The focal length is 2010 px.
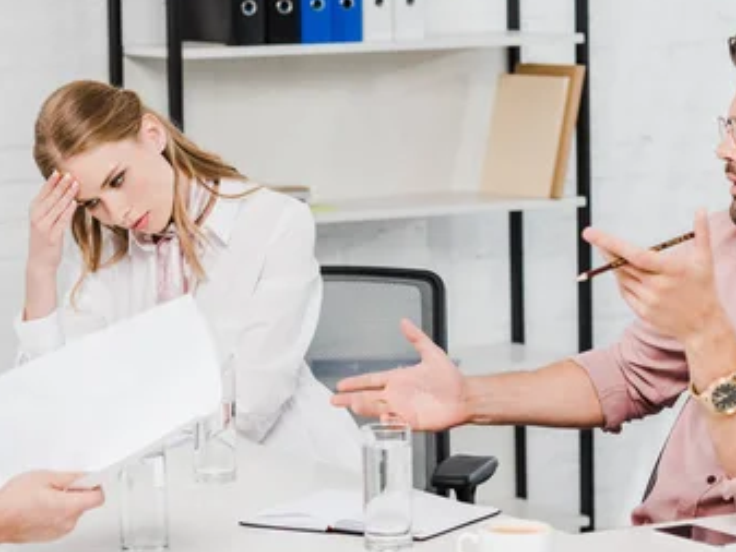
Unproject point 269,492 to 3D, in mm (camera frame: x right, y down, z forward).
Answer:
(-122, 269, 2505)

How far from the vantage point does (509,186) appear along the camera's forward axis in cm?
426

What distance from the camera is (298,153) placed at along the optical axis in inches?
165

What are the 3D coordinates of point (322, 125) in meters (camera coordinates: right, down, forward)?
(-0.10, -0.32, 4.22)

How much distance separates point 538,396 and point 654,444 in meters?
2.00

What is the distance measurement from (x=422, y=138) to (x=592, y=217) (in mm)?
450

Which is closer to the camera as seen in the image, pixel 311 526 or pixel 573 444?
pixel 311 526

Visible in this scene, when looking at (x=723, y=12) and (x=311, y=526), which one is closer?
(x=311, y=526)

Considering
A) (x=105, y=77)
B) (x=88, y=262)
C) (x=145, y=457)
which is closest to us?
(x=145, y=457)

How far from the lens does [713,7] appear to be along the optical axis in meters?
4.58

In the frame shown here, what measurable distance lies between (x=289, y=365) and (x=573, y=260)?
1529 mm

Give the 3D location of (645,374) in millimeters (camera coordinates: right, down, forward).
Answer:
(376, 133, 2737)

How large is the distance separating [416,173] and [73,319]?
4.36 ft

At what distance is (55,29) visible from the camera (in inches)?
155

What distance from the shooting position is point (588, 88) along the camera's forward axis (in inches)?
167

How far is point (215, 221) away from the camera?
3166mm

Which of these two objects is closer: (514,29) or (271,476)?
(271,476)

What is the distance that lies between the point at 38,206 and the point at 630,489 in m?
2.05

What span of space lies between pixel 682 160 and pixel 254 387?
182 cm

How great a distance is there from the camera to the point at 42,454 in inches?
87.1

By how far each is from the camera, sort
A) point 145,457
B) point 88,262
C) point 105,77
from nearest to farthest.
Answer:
point 145,457
point 88,262
point 105,77

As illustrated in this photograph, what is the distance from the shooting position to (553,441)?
4.60 meters

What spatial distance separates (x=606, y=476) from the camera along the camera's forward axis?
467 centimetres
